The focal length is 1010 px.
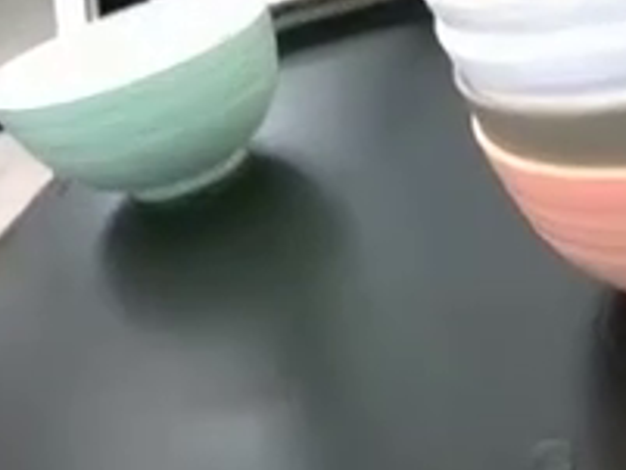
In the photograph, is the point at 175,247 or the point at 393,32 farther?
the point at 393,32

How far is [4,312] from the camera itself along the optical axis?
0.54 m

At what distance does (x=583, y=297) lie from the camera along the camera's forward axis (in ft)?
1.15

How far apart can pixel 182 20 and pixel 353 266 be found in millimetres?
240

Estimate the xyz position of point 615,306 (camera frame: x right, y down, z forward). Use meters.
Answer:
(0.103, 0.024, 0.337)

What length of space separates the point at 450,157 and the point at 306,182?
8.0cm

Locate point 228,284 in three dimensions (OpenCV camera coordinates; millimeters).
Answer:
(-34, 23, 472)

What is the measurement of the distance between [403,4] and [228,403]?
0.41 metres

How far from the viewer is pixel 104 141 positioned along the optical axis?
528mm

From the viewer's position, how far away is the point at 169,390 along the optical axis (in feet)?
1.35

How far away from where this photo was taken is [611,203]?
26.5cm

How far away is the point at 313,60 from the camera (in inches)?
27.97

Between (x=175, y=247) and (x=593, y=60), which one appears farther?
(x=175, y=247)

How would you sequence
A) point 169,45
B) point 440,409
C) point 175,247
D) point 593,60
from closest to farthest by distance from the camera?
point 593,60
point 440,409
point 175,247
point 169,45

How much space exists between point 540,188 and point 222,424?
0.514 feet

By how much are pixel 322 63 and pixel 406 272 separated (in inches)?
12.10

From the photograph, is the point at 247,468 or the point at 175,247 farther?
the point at 175,247

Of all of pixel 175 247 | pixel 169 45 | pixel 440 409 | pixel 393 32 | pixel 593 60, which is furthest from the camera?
pixel 393 32

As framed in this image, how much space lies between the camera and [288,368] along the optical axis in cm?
39.1

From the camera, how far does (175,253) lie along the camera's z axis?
52.1 cm

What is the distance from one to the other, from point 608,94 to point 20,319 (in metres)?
0.36

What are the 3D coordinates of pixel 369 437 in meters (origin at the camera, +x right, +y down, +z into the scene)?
(0.019, 0.066, 0.334)

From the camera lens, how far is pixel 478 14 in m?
0.26
